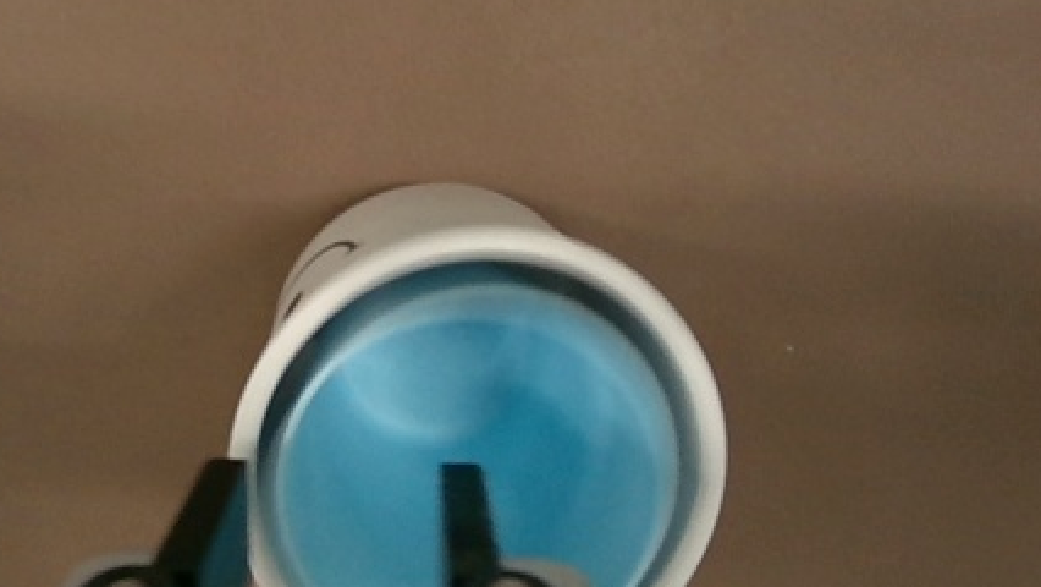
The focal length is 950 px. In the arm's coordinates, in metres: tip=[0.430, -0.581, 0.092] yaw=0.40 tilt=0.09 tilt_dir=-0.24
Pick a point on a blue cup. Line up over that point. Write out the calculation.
Blue cup: at (465, 421)
Where the gripper would land: (341, 510)
Error right in the image: about 0.025 m
Error up in the image: about 0.009 m
Image right, in the arm's axes = (cos(yaw), sin(yaw)) = (cos(0.40), sin(0.40)) = (0.921, 0.389)
Image up, in the arm's axes = (-sin(yaw), cos(yaw)) = (-0.389, 0.921)
Move = error right * image right + error up * image up = 0.025 * (0.921, 0.389) + 0.009 * (-0.389, 0.921) = (0.020, 0.018) m
Goal = tip + move = (0.430, -0.581) + (0.020, 0.018) = (0.450, -0.563) m
Distance to move = sqrt(0.020^2 + 0.018^2) = 0.027 m
Lined up to begin with (within 0.02 m)? 0.027 >= 0.02, so no
